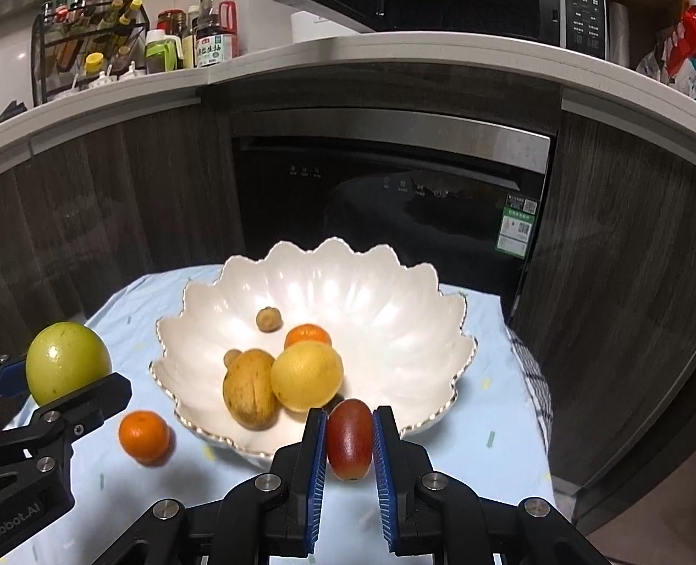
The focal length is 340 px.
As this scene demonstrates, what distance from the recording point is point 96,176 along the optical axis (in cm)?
45.7

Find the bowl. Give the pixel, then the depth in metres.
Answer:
(399, 291), 0.367 metres

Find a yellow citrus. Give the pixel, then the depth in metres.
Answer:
(307,376), 0.241 metres

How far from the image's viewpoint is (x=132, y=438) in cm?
21.0

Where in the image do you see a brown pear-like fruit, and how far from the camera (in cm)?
(250,389), 25.4 cm

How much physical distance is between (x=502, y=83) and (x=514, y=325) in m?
0.354

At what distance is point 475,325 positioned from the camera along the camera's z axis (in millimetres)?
360

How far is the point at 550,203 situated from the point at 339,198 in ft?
1.103

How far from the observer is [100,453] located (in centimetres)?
22.1

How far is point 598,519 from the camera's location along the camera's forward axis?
15.69 inches

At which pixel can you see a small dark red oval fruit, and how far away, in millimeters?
(349, 439), 99 millimeters

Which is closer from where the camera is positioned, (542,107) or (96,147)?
(542,107)

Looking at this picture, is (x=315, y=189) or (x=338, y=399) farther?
(x=315, y=189)

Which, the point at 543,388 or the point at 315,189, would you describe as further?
the point at 315,189

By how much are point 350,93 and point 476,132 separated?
0.199 metres

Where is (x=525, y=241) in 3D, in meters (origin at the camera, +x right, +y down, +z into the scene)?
(0.241, -0.063, 0.417)

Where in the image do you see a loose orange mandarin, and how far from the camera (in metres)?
(144, 436), 0.214 metres

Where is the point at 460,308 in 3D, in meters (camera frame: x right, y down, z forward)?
(0.103, 0.022, 0.296)

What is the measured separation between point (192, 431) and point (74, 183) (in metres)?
0.515

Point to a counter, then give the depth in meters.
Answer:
[124, 93], 0.427 meters

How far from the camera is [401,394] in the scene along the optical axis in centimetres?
28.2

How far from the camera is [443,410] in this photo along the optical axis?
20.0 cm

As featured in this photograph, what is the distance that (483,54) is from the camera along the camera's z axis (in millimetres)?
309
